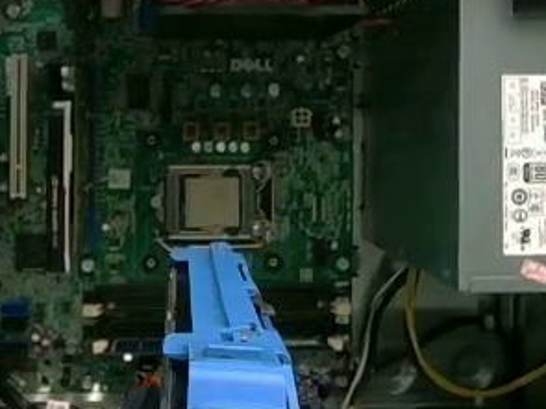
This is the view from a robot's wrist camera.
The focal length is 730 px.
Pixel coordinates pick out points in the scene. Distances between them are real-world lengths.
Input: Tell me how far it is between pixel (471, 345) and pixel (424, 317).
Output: roughly 1.4 in
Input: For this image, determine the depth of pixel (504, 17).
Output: 12.6 in or so.
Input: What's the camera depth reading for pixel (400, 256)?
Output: Close to 16.0 in.
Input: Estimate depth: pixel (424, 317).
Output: Close to 19.2 in.
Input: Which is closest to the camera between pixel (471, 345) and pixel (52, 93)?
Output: I'd say pixel (52, 93).
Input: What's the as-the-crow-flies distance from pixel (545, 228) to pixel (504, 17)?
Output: That's roughly 3.6 in.
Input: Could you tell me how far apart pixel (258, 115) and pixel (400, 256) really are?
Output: It's about 4.7 in.
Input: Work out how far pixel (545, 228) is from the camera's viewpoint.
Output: I'd say 13.1 in.
